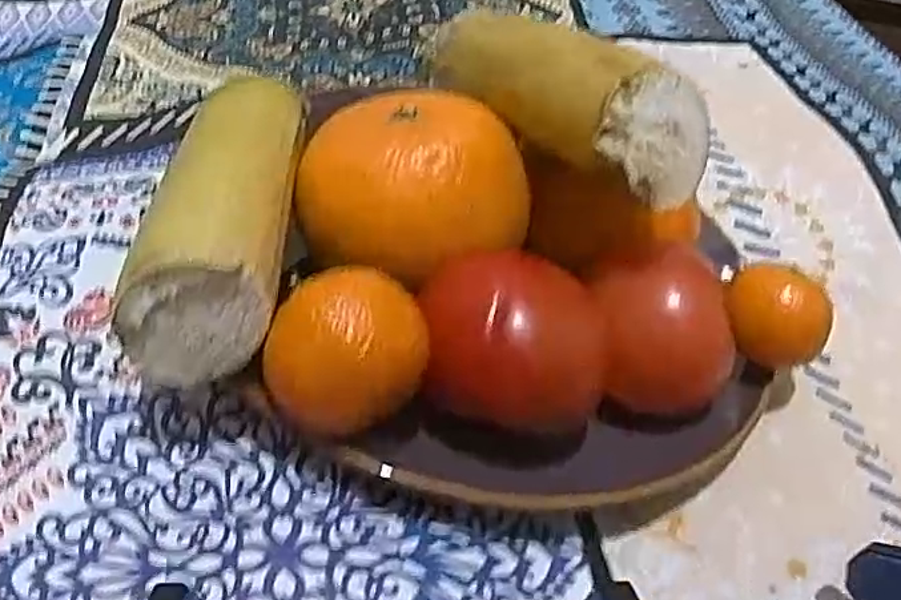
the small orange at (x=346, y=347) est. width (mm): 38
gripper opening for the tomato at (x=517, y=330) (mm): 41
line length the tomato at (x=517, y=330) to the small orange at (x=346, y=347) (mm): 39
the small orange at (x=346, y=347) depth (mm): 174
